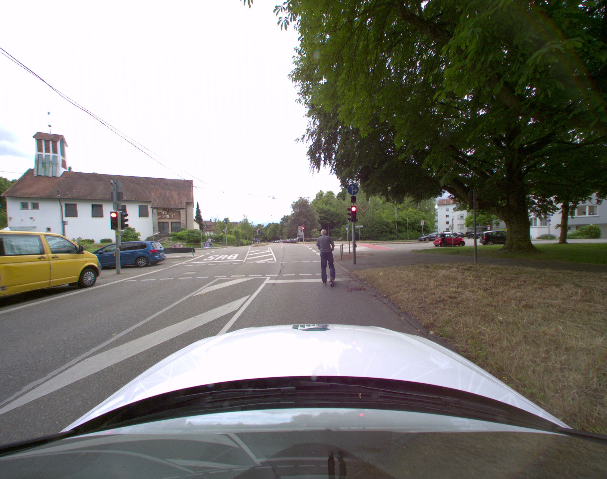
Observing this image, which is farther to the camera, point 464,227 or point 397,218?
point 464,227

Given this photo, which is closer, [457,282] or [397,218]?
[457,282]

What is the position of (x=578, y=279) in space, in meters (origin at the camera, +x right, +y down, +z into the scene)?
(5.82, 0.87, 4.88)

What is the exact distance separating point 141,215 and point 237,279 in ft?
183

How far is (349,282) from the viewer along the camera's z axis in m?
7.77

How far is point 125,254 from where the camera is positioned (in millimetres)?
13635

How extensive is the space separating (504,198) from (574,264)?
7119 millimetres

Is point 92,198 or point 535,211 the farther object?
point 92,198

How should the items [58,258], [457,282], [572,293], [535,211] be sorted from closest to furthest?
[572,293] → [457,282] → [58,258] → [535,211]

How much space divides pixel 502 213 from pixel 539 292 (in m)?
10.3

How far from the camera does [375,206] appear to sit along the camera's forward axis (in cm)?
4293

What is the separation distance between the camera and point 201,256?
19.6 m

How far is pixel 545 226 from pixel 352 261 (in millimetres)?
38390

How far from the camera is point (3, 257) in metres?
5.61

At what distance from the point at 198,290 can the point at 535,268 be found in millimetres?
10228

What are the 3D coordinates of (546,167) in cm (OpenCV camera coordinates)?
(1235, -363, 1173)

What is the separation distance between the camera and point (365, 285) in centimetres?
705

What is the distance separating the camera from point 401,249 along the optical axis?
72.1ft

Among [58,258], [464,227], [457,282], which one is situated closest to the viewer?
[457,282]

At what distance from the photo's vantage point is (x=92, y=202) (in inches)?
1528

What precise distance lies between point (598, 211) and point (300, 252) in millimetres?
39452

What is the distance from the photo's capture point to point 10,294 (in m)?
5.74

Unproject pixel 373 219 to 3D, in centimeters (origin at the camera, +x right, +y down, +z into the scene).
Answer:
(1213, -331, 4192)
